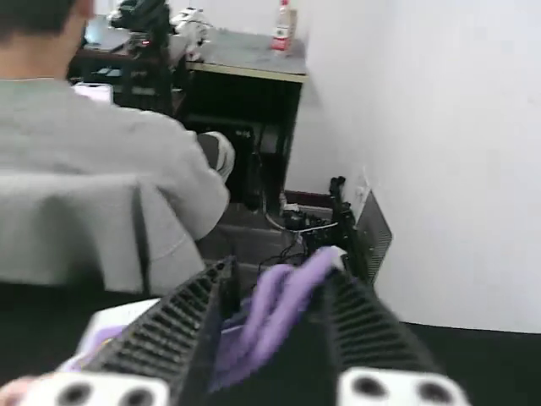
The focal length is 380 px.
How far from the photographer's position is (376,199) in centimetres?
136.9

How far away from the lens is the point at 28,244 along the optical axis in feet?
1.445

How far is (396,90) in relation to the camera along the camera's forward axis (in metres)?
1.278

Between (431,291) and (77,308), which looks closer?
(77,308)

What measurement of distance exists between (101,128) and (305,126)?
135.0 cm

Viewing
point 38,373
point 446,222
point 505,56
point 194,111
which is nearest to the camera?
point 38,373

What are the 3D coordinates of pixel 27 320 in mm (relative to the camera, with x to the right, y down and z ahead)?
(-274, 141, 442)

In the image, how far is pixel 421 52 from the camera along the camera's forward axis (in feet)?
3.648

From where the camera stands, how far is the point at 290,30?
1.591m

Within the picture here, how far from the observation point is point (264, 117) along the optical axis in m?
1.819

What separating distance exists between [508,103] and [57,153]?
751 millimetres

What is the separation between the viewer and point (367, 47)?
152.1 cm

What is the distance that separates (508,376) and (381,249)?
841 millimetres

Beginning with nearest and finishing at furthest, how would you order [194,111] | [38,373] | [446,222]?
[38,373] → [446,222] → [194,111]

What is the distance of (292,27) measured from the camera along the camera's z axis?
5.209ft

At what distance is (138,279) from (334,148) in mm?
1413

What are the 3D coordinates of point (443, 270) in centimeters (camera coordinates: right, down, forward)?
(41.2, 16.5, 88.4)

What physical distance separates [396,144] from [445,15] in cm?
38.4

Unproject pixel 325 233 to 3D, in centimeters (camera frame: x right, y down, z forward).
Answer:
(26.6, 15.3, 165.8)

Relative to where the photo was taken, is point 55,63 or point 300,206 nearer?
point 55,63

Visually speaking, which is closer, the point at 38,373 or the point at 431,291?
the point at 38,373

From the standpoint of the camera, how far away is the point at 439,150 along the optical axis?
952 mm

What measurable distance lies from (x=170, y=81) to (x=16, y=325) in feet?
2.670
